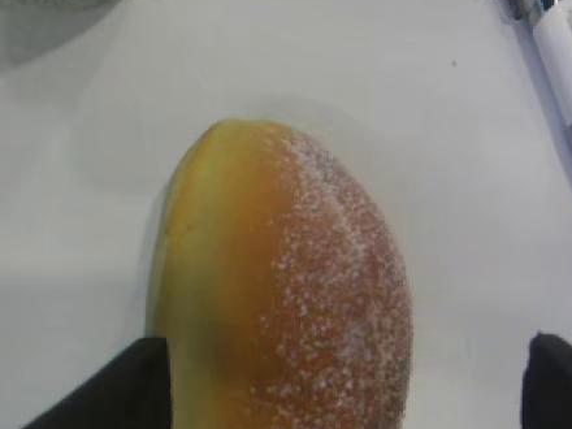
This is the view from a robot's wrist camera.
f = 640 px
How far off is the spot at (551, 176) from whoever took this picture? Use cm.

17.9 centimeters

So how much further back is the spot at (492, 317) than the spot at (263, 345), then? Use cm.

5.0 centimeters

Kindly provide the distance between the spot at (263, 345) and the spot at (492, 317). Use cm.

8.1 centimeters

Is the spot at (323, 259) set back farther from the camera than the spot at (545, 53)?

no

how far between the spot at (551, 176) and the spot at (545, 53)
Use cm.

3.4 centimeters

